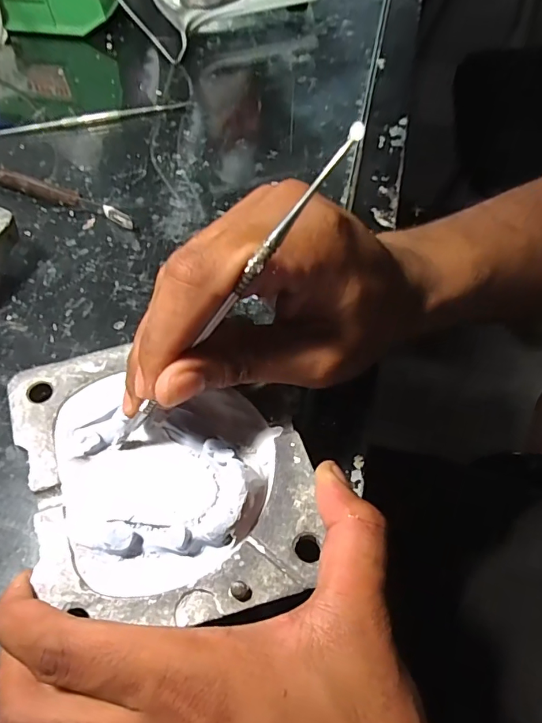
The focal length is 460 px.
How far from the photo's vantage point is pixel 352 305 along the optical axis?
175 mm

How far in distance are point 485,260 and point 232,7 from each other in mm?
372

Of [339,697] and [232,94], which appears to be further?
[232,94]

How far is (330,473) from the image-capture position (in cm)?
17.4

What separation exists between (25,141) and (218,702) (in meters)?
0.425

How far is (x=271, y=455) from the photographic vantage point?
186 millimetres

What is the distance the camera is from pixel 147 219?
0.338 meters

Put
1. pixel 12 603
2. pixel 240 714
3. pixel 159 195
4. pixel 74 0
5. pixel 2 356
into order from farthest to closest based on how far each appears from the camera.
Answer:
pixel 74 0, pixel 159 195, pixel 2 356, pixel 12 603, pixel 240 714

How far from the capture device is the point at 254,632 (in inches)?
5.22

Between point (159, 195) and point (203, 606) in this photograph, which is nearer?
point (203, 606)

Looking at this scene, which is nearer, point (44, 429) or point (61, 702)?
point (61, 702)

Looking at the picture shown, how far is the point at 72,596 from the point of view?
0.491 ft

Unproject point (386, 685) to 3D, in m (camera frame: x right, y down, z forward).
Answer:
(0.035, 0.099, 0.127)

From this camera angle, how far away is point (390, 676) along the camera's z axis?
0.129m

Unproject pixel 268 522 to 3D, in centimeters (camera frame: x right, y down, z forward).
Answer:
(-0.1, 6.2, 16.8)

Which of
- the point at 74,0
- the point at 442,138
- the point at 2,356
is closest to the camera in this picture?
the point at 2,356

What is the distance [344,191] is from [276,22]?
24.8 cm

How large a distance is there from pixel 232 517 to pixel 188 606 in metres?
0.035

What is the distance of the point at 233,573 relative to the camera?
0.513ft

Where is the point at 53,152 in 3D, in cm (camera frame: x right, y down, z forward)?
(-17.0, -15.7, 38.3)

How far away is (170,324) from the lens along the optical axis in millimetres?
150

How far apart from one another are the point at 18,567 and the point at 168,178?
0.285 metres

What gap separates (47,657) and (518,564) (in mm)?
306
